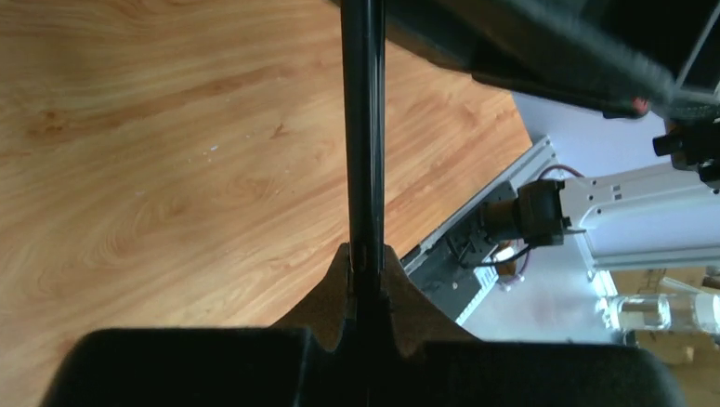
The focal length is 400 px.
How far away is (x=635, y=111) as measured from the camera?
3.01 inches

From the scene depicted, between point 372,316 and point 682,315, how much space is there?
884mm

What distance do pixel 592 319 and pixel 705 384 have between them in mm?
2280

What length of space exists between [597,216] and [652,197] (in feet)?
0.201

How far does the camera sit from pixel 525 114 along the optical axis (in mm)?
809

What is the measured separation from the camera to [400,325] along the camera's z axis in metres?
0.077

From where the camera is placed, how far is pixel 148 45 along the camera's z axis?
371 mm

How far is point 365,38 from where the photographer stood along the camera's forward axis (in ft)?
0.260

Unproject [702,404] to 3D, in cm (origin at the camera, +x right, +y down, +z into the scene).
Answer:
(200.6, 117.8, 226.1)

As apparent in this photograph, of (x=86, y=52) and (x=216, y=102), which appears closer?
(x=86, y=52)

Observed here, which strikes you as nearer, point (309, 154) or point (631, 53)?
point (631, 53)

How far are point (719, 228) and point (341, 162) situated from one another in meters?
0.678

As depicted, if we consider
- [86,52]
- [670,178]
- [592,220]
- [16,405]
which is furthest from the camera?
[592,220]

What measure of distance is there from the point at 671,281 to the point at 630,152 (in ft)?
0.888

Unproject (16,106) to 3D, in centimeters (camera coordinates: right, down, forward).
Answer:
(-25.7, -7.3, 30.5)

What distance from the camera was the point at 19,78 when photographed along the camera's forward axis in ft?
1.015

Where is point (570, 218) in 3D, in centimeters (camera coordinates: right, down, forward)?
(26.0, 1.9, 48.4)

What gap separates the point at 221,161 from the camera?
0.393 m

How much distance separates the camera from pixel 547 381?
0.031m

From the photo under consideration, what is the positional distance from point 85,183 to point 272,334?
1.174ft

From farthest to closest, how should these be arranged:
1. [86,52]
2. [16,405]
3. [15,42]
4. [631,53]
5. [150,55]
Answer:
[150,55] → [86,52] → [15,42] → [16,405] → [631,53]

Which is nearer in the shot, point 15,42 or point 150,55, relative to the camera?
point 15,42

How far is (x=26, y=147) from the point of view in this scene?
0.999 ft
